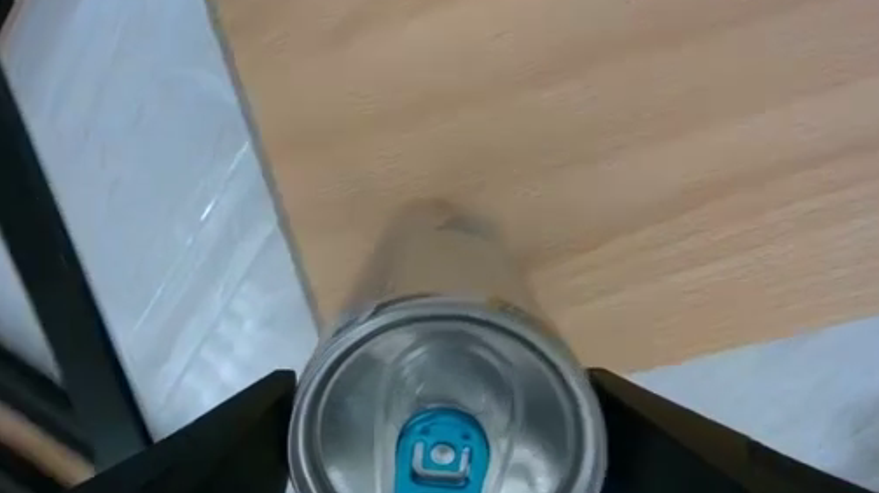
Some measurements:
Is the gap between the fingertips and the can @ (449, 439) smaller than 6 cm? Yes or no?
Yes.

